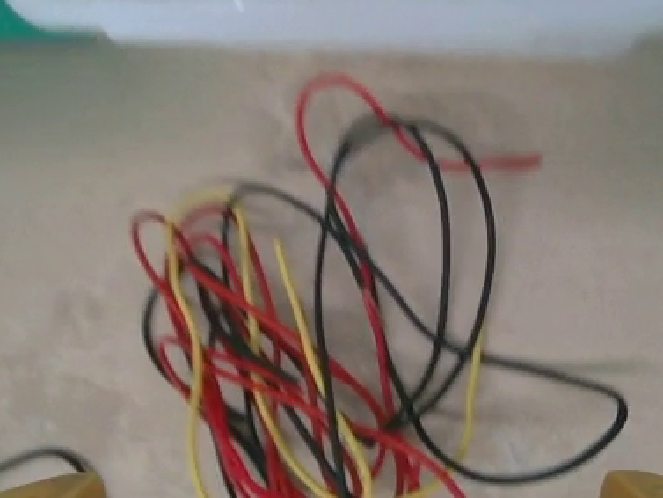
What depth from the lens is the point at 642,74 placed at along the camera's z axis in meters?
0.269

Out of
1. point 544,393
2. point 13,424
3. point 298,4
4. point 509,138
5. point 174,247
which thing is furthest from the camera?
point 13,424

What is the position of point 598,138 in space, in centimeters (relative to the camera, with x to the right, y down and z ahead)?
(10.5, -4.4, 27.0)

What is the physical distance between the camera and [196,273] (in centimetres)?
30.7

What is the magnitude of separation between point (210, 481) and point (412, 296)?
4.75 inches

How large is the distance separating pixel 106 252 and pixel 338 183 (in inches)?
4.95

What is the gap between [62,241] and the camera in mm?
359

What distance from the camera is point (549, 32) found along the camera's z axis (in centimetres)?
18.0

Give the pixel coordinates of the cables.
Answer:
(298,400)

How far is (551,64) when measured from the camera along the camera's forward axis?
0.927 feet

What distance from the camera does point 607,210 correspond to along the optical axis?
264 mm

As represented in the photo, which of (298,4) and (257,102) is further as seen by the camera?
(257,102)

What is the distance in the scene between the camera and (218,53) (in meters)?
0.345

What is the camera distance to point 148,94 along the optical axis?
35.6 centimetres

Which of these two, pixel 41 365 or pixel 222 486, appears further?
pixel 41 365

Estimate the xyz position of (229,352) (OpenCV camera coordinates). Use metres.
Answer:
(-0.042, 0.043, 0.288)

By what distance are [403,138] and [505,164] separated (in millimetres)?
46

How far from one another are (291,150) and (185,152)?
2.25 inches
